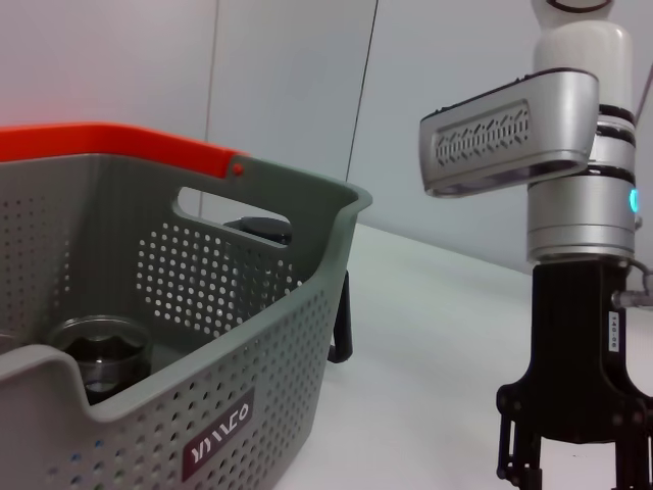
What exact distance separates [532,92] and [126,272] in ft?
1.185

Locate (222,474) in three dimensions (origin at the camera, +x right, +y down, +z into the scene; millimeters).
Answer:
(-50, 116, 322)

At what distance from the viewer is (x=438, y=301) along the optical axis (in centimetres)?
74.8

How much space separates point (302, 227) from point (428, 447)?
19.7 centimetres

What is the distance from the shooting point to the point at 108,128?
19.70 inches

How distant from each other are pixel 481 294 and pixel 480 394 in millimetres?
241

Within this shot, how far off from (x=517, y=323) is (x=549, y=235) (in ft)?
1.318

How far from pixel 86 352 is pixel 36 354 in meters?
0.321

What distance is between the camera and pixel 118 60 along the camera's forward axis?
1.721 feet

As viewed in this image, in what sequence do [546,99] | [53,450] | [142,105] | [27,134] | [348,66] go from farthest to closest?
[348,66] → [142,105] → [27,134] → [546,99] → [53,450]

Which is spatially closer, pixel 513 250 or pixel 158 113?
pixel 158 113

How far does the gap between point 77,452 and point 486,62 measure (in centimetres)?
79.8

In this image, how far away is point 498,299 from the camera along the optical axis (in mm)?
783

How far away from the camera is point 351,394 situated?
0.535 metres

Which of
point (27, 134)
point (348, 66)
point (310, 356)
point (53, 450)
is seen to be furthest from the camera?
point (348, 66)

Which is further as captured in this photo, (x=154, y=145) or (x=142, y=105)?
(x=142, y=105)

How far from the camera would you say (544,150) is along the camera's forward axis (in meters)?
0.317

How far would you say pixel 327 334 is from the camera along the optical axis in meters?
0.419

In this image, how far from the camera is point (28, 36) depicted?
0.446m

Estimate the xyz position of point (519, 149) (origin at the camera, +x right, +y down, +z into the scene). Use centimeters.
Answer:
(10.4, -5.2, 32.5)

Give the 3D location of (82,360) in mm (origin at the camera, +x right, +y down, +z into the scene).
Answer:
(-182, 85, 480)

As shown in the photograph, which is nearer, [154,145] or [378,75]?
[154,145]

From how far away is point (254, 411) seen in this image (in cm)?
33.5
